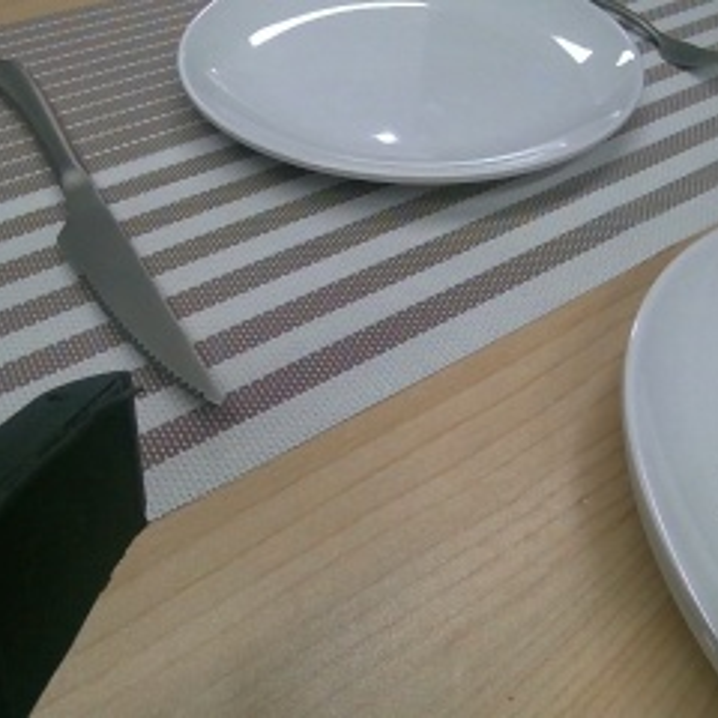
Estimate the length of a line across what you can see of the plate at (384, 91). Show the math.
True size ≈ 18.3 cm
Edge pixels: (186, 91), (641, 91)
Size in the image = 641 - 186 = 455 px
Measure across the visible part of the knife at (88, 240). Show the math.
True size ≈ 1.9 cm
Edge pixels: (67, 254), (116, 224)
Size in the image = sqrt((116 - 67)^2 + (254 - 224)^2) = 57 px
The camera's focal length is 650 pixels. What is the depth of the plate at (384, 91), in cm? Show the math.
Depth = focal length * true size / size in the image = 650 * 18.3 / 455 = 26.1 cm
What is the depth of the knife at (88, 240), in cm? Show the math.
Depth = focal length * true size / size in the image = 650 * 1.9 / 57 = 21.7 cm
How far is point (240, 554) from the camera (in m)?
0.157
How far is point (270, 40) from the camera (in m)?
0.307
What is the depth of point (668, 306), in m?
0.182
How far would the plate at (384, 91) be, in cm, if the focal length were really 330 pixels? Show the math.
Depth = focal length * true size / size in the image = 330 * 18.3 / 455 = 13.3 cm
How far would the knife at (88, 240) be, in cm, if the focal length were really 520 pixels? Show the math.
Depth = focal length * true size / size in the image = 520 * 1.9 / 57 = 17.3 cm
